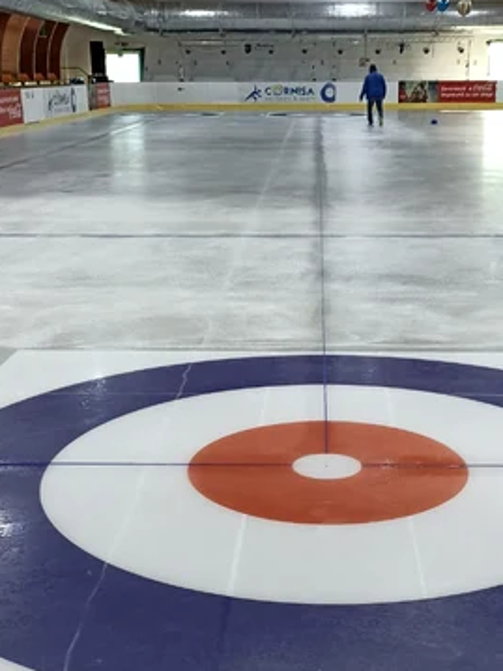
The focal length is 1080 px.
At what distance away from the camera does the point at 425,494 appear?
432cm

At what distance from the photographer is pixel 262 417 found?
5326 mm

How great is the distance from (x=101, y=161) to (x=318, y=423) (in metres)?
16.9

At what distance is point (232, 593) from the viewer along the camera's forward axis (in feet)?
11.5

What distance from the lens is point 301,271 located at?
9369 mm

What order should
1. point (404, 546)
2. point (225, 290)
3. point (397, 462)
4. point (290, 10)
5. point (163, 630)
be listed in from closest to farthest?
point (163, 630) < point (404, 546) < point (397, 462) < point (225, 290) < point (290, 10)

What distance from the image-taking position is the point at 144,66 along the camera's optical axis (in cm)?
5265

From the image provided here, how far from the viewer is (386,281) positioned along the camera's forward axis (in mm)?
8941

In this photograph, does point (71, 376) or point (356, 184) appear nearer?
point (71, 376)

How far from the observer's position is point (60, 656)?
10.2 ft

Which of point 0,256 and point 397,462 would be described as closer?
point 397,462

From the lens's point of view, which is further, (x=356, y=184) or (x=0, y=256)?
(x=356, y=184)

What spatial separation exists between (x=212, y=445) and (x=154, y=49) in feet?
162

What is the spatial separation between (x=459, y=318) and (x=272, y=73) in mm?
44876

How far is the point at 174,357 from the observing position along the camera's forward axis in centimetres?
655

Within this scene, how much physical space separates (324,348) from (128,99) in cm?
4174

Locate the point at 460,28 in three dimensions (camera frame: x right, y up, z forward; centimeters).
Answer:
(904, 1313, 4723)

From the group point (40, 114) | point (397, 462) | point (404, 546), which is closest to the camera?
point (404, 546)

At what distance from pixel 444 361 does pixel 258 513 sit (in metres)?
2.54

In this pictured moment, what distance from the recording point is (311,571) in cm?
366

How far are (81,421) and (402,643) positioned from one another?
103 inches

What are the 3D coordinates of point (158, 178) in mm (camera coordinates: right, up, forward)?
(-1510, 2533, 17874)

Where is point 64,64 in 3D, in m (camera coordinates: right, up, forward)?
(-8.62, 12.48, 51.53)
